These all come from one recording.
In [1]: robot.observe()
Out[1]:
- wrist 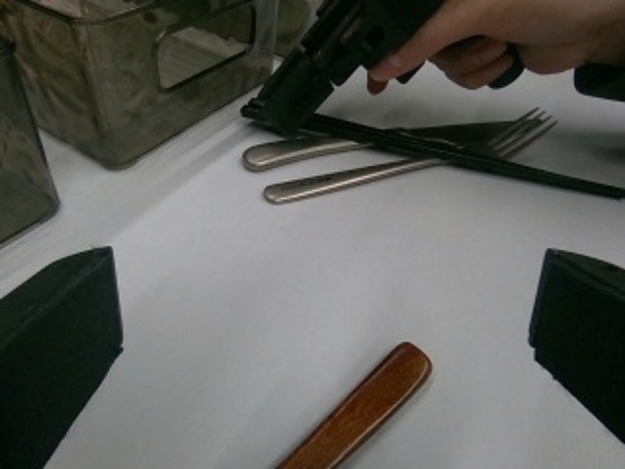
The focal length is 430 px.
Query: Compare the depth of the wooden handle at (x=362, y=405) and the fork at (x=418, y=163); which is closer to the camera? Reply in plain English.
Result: The wooden handle is closer.
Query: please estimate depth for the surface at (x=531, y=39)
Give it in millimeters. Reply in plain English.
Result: Maybe 220mm.
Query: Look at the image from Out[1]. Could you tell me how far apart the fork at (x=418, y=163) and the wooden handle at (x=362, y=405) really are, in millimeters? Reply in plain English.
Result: My estimate is 156mm.
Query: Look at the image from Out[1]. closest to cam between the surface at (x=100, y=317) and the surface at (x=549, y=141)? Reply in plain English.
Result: The nearer one is the surface at (x=100, y=317).
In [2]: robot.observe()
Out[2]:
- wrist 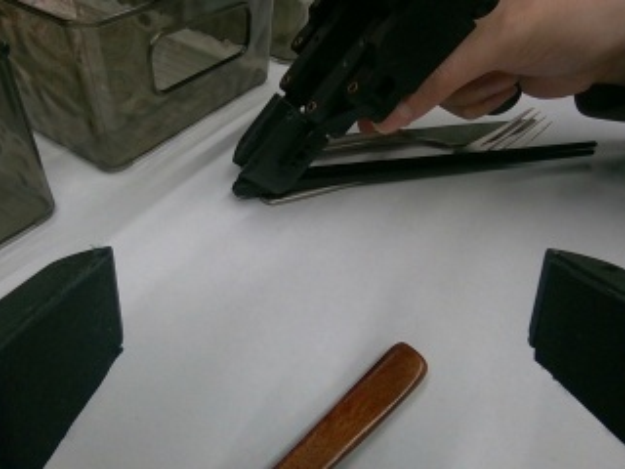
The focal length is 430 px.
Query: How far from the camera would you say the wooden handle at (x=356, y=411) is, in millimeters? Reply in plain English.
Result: Roughly 147mm.
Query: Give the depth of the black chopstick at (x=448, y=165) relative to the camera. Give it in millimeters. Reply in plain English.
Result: The black chopstick at (x=448, y=165) sits about 259mm away.
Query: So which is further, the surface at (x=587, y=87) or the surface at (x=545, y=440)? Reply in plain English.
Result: I'd go with the surface at (x=587, y=87).
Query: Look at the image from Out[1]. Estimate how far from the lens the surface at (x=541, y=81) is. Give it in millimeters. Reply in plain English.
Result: The camera is 377mm from the surface at (x=541, y=81).
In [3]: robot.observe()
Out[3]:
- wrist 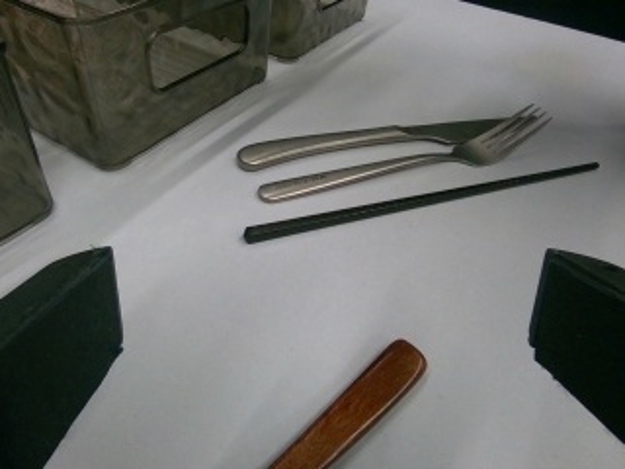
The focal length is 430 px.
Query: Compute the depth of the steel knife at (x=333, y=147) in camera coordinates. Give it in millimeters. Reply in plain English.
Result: Close to 258mm.
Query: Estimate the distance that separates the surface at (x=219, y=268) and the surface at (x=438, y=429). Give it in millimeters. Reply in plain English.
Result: Around 106mm, point to point.
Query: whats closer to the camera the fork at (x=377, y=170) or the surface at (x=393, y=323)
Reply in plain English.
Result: The surface at (x=393, y=323).
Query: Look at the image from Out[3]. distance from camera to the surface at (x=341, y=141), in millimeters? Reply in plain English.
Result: About 259mm from the camera.
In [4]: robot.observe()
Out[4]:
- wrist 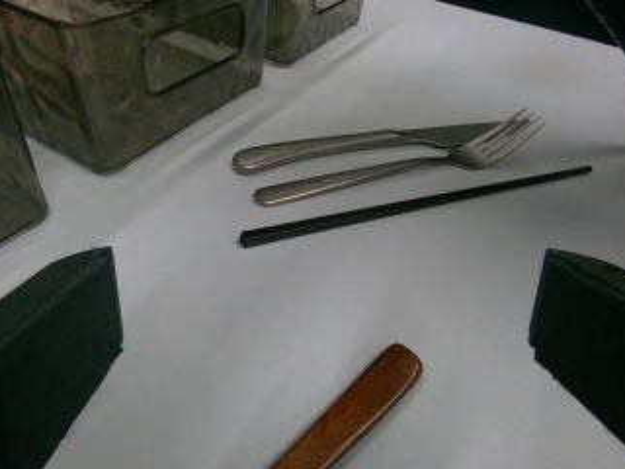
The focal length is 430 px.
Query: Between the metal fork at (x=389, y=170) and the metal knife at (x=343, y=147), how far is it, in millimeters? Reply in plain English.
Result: Looks like 33mm.
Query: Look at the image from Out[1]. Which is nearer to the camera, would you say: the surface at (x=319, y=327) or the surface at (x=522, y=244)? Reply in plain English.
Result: Closer: the surface at (x=319, y=327)
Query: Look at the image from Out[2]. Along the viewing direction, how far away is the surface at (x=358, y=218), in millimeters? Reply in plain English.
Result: 224mm, roughly.
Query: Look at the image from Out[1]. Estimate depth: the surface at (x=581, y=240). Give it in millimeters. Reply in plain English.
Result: Estimated at 236mm.
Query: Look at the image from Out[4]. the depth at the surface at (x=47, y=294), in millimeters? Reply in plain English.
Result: 64mm, roughly.
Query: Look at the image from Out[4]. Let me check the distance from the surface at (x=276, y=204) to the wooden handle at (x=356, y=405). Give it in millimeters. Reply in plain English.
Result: I get 110mm.
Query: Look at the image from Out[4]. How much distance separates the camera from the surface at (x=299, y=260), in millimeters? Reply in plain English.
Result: Roughly 197mm from the viewpoint.
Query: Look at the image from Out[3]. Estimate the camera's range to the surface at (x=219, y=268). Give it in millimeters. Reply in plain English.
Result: It's 185mm away.
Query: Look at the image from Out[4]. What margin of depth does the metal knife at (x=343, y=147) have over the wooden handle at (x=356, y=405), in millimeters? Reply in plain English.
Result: It's 114mm deeper.
